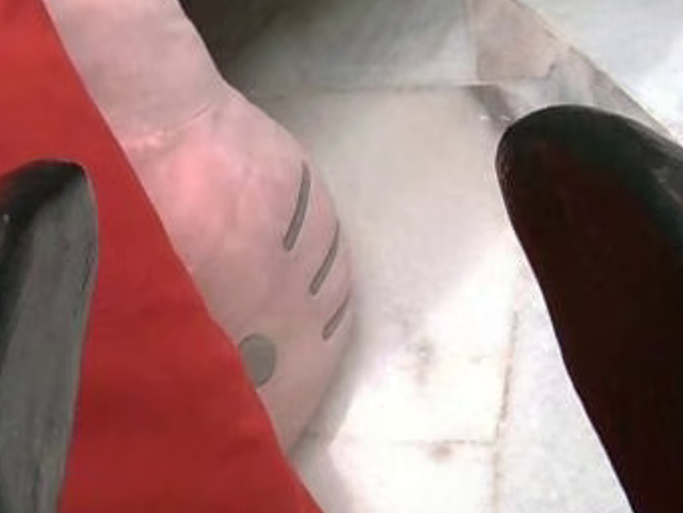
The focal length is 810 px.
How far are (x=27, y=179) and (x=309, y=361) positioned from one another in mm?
481

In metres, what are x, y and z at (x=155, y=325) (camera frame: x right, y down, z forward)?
(-0.079, 0.029, 0.337)

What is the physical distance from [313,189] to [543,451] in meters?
0.242

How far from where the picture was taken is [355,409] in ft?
2.037

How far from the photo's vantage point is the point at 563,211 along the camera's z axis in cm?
9.3

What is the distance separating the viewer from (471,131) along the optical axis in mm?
709

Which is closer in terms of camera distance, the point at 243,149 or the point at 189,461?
the point at 189,461

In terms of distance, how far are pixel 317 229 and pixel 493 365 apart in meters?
0.176

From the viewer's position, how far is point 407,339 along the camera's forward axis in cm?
63.8

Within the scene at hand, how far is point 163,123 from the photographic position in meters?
0.455

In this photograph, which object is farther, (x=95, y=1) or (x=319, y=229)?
(x=319, y=229)

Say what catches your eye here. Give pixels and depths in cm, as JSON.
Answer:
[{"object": "pink plush", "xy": [227, 173], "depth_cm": 48.3}]

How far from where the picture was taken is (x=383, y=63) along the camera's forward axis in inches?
29.70

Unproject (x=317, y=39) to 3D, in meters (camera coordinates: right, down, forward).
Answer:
(-0.024, -0.212, 0.779)

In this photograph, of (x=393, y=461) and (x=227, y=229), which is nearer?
(x=227, y=229)

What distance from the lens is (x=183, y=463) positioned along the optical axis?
0.357 m

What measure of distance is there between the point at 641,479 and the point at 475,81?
0.677 m

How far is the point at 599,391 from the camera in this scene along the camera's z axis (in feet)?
0.292
